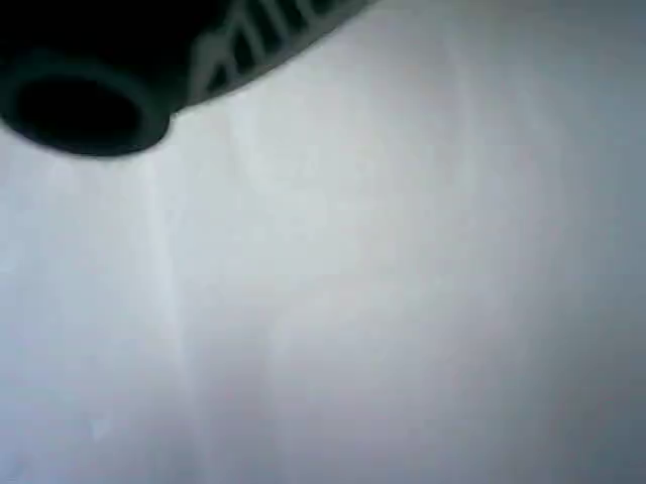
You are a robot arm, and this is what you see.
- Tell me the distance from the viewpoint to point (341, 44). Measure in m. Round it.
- ~0.19m
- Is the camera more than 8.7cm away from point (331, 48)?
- yep
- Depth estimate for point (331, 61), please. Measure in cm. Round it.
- ~19cm
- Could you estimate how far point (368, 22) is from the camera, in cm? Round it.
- ~18cm
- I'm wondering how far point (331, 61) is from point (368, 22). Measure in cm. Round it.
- ~2cm
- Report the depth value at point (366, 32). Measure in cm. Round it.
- ~18cm
